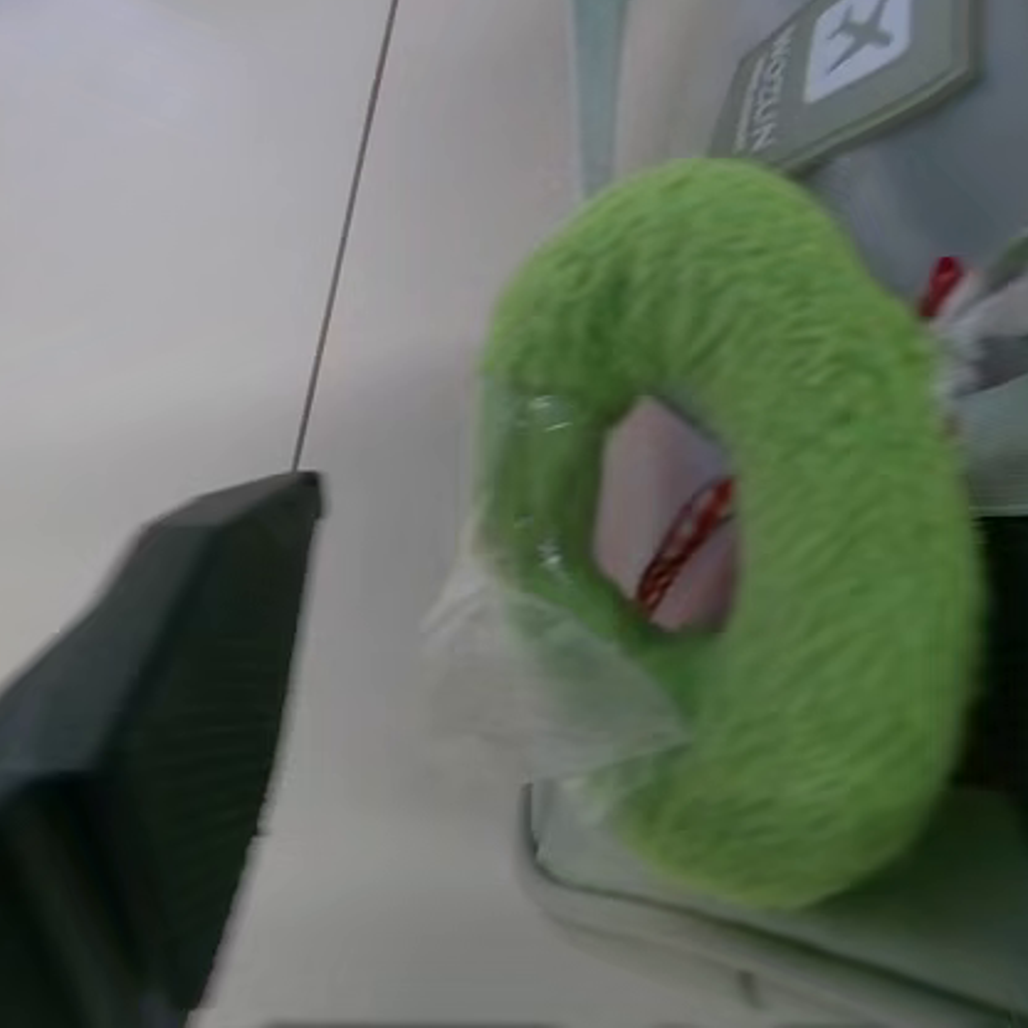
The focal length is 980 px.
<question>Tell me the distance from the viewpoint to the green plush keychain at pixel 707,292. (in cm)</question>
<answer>8.3cm.</answer>
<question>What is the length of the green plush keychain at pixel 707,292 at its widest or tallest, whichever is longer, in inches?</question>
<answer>2.4in.</answer>
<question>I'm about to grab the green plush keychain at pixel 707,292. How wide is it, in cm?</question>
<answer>3.6cm.</answer>
